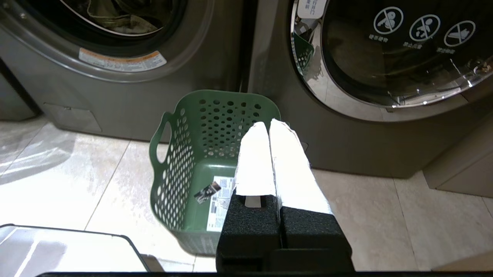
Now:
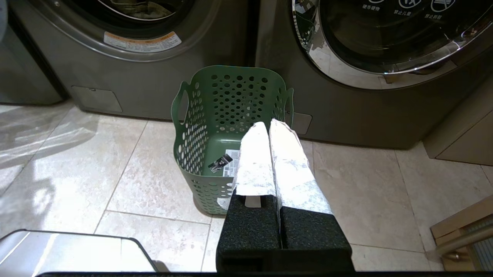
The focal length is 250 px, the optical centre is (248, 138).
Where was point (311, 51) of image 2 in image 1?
[308, 78]
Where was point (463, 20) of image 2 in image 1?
[477, 56]
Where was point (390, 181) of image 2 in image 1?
[389, 214]
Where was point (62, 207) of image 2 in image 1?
hidden
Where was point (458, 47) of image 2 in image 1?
[469, 83]
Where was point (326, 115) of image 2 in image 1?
[323, 143]
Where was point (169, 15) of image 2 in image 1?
[154, 31]
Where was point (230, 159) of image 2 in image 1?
[218, 187]
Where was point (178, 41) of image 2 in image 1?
[163, 61]
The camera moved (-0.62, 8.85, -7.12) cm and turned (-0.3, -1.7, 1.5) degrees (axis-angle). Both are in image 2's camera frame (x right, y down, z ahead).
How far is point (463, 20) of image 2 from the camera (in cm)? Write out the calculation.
Match in image 1: (477, 56)
Lens distortion: small
Without the rotation = (477, 56) rotated by (0.3, 1.7, -1.5) degrees = (489, 46)
Disparity in x = 489 - 463 = 26 px
Pixels from centre = 489 - 248 = 241 px
Depth = (focal length * move right - pixels from centre * move ahead) / disparity = (250 * (-0.62) - 241 * (-7.12)) / 26 = (-155 - (-1715.92)) / 26 = 1560.92 / 26 = 60.0 cm
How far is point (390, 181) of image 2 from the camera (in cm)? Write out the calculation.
Match in image 1: (389, 214)
Lens distortion: small
Without the rotation = (389, 214) rotated by (0.3, 1.7, -1.5) degrees = (401, 210)
Disparity in y = 210 - 181 = 29 px
Pixels from centre = 210 - 138 = 72 px
Depth = (focal length * move down - pixels from centre * move ahead) / disparity = (250 * 8.85 - 72 * (-7.12)) / 29 = (2212.5 - (-512.64)) / 29 = 2725.14 / 29 = 94.0 cm
